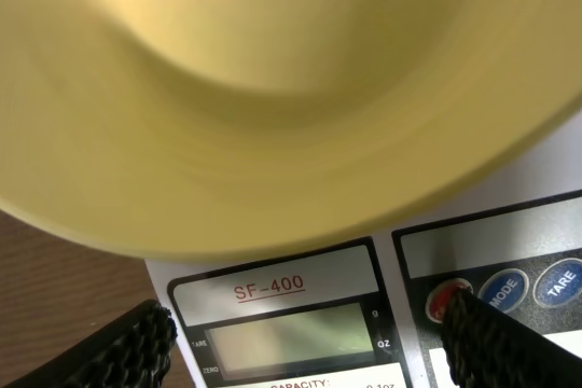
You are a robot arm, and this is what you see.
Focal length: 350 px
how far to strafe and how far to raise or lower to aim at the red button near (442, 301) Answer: 4.0 cm to the right, 0.1 cm up
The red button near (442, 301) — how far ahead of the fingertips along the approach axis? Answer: 0.6 cm
